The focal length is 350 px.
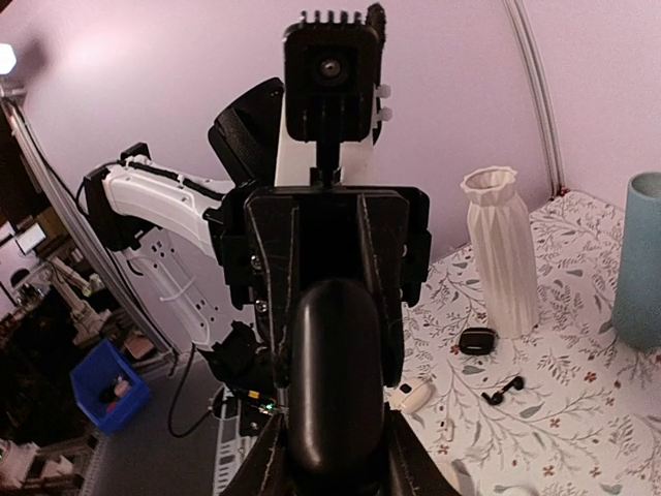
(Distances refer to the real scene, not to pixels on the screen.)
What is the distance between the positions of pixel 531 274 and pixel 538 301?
68 millimetres

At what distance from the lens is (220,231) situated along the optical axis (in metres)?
0.28

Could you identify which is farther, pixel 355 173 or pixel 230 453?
pixel 230 453

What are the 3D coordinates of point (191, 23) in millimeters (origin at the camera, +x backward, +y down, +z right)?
(-509, -398, -251)

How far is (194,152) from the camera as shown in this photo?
1.995 ft

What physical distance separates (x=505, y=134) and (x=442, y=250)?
29.7cm

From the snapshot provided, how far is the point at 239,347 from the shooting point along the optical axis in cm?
51.4

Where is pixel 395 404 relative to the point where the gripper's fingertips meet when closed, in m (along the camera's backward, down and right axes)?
(-0.344, 0.161, 0.083)

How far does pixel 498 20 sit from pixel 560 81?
180 millimetres

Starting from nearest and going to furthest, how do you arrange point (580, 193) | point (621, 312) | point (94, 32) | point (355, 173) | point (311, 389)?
point (311, 389) → point (355, 173) → point (621, 312) → point (94, 32) → point (580, 193)

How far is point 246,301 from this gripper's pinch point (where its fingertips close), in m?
0.10

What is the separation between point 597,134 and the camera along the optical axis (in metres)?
0.54

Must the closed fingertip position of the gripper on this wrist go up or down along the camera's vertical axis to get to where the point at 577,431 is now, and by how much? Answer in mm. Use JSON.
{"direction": "down", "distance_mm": 160}

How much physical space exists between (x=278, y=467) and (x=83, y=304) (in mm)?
1422

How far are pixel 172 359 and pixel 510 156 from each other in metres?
0.92

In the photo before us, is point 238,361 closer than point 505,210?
No

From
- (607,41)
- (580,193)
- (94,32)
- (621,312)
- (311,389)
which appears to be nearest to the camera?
(311,389)

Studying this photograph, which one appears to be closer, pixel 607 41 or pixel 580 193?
pixel 607 41

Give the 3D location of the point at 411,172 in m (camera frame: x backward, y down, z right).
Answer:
(-0.686, -0.148, 0.159)

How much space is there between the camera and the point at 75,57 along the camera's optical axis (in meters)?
0.49

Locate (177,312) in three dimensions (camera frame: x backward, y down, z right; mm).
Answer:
(-471, 96, -224)

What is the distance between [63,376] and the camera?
103.64 inches

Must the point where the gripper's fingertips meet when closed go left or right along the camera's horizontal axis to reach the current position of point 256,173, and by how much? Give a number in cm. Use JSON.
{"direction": "left", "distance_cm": 5.1}

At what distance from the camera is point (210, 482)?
44.1 cm

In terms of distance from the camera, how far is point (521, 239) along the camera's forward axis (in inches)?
14.95

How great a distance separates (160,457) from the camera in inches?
20.25

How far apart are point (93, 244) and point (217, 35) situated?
0.49 metres
